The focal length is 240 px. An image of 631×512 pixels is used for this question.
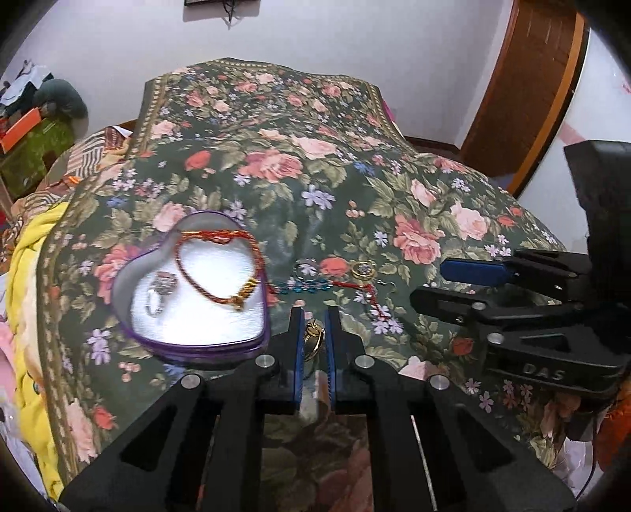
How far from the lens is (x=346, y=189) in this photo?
0.220 meters

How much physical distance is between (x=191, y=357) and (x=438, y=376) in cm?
11.5

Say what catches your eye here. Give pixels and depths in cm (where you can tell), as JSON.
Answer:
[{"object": "red cord bracelet", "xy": [221, 268]}, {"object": "thin red cord", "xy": [372, 299]}, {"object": "dark floral bedspread", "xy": [316, 166], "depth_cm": 23.4}, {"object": "gold hoop earring", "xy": [312, 335]}, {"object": "purple heart-shaped tin", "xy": [206, 347], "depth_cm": 10.4}, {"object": "gold ring", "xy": [363, 269]}]

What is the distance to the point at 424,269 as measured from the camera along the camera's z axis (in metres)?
0.206

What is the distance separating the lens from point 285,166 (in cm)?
22.0

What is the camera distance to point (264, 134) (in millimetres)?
256

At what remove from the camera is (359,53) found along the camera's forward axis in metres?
1.122

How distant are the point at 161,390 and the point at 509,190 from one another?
4.743 feet

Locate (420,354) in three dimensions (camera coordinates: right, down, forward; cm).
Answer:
(7.4, 7.2, 15.1)

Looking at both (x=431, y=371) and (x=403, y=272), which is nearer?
(x=431, y=371)

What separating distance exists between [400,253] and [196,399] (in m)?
0.199

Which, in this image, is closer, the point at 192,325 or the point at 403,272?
the point at 192,325

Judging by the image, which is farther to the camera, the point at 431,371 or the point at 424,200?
the point at 424,200

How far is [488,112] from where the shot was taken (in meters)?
1.405

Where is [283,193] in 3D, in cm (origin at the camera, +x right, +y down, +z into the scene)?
(-2.8, -5.1, 19.9)

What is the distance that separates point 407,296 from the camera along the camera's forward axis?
0.184 metres

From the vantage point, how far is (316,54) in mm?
1084

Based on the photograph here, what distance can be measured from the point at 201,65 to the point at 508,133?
2092mm
